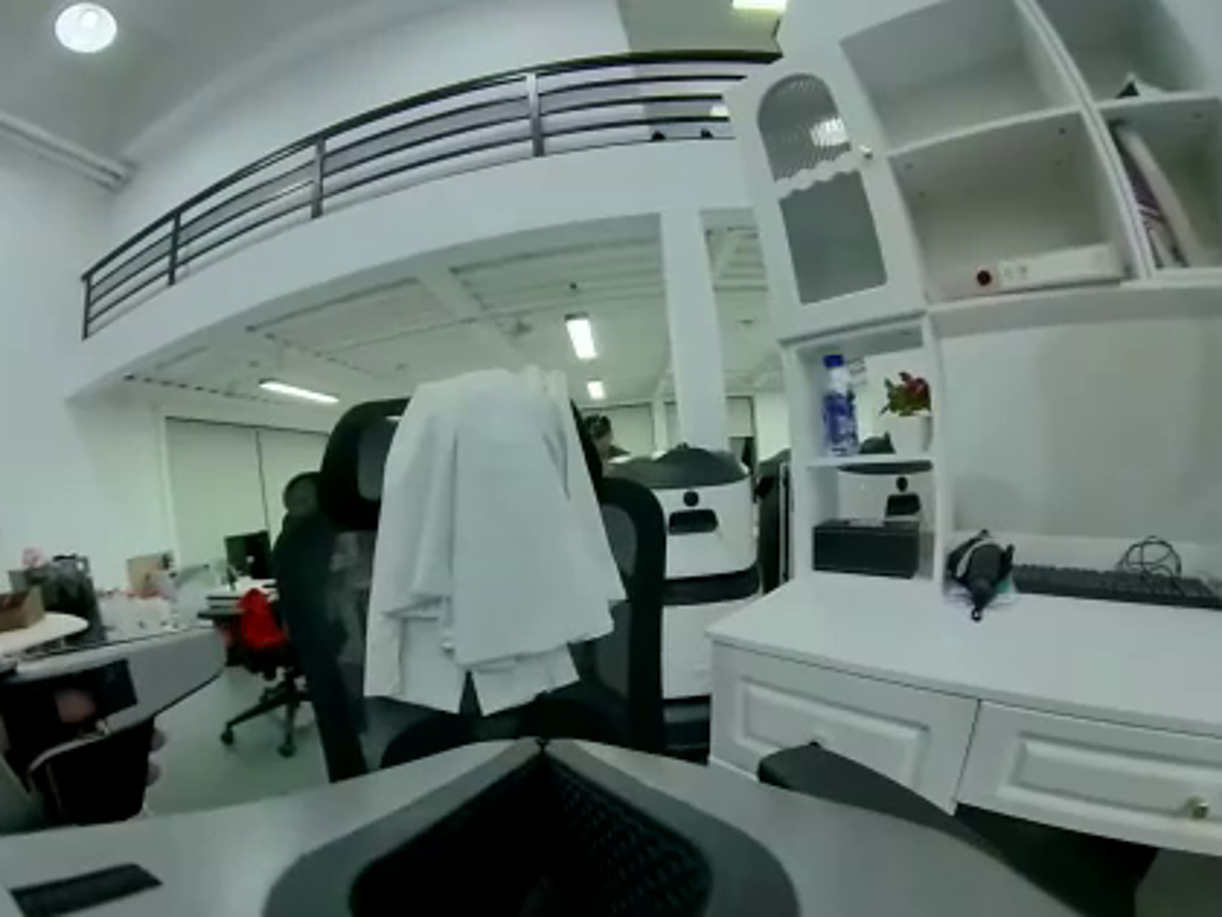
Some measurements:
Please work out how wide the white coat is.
0.27 m.
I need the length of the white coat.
0.42 m.
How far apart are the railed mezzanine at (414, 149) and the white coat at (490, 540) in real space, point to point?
3.14 m.
